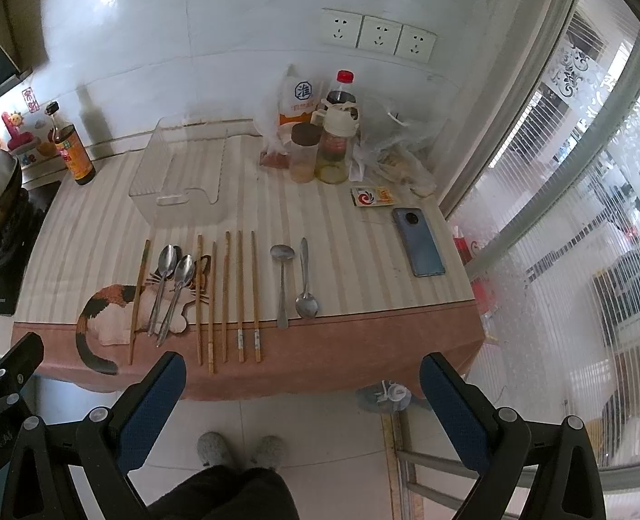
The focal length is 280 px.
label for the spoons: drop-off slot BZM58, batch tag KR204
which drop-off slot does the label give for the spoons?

The label gives drop-off slot BZM58 for the spoons.

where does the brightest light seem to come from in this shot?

the window on the right

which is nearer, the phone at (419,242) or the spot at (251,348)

spot at (251,348)

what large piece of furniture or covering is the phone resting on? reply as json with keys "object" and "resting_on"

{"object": "phone", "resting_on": "table covered with a cloth"}

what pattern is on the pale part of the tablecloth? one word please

stripes

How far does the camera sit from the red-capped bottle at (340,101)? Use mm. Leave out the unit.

502

